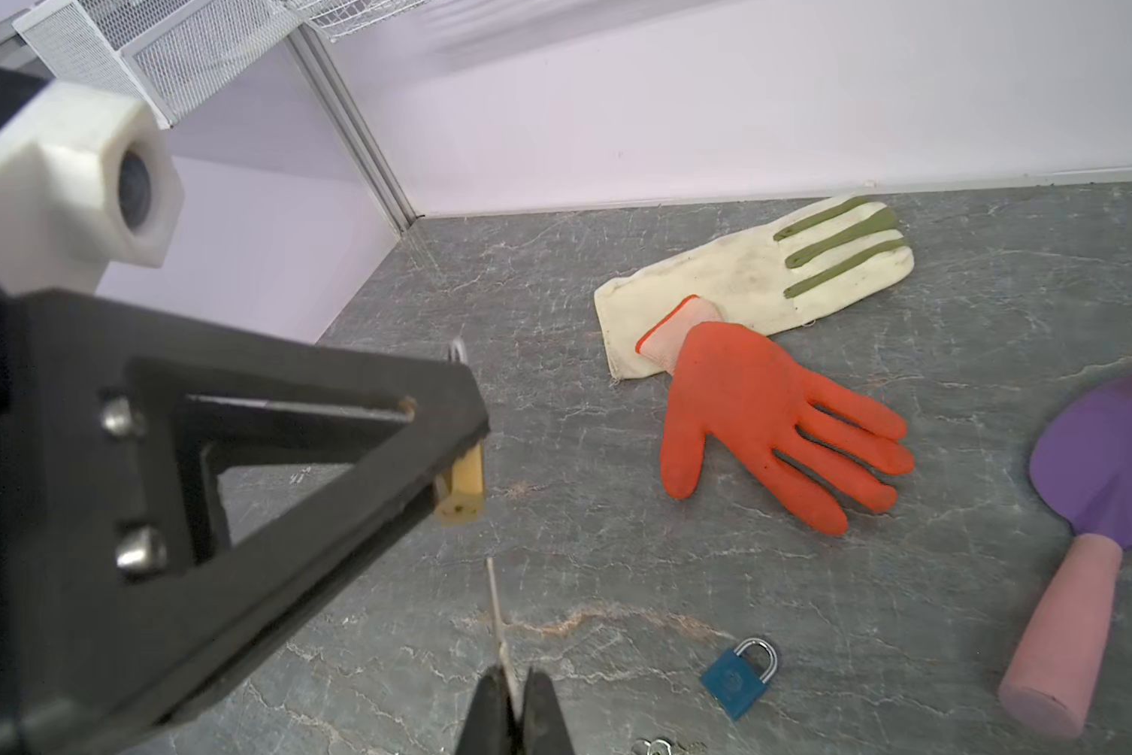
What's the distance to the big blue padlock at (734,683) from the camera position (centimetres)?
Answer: Approximately 27.7 cm.
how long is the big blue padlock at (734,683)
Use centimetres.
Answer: close to 4.4 cm
